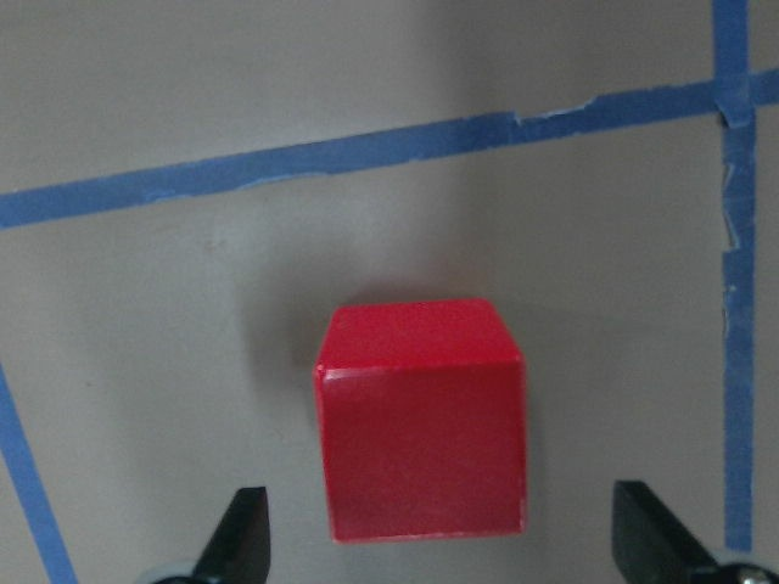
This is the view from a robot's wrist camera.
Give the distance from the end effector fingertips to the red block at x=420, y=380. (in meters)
0.048 meters, roughly.
